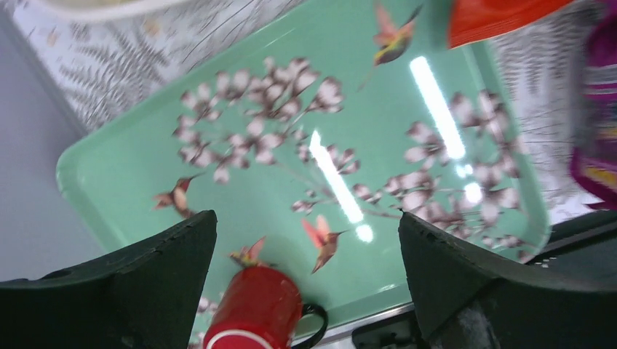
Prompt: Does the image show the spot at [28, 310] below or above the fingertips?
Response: below

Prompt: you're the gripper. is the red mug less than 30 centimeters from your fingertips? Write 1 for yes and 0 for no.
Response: 1

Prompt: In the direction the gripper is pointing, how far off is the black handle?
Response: 3.3 centimeters

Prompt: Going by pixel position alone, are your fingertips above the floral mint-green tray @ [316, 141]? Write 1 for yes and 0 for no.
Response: 0

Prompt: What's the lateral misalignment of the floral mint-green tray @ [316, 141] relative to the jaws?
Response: 0.8 centimeters right

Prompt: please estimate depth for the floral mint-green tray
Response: 30.6 centimeters

